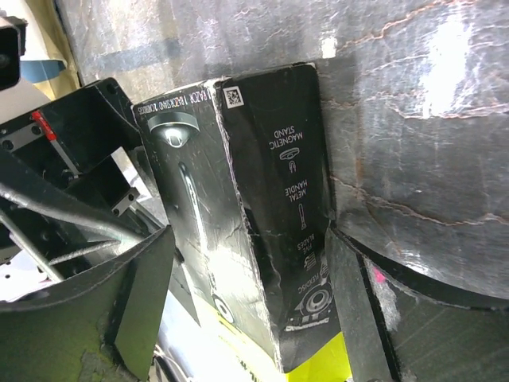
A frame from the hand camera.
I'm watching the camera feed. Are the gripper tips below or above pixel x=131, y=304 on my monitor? Above
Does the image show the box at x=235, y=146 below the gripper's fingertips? No
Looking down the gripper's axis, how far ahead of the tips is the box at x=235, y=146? About 0.7 cm
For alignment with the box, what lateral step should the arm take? 0.4 cm to the left
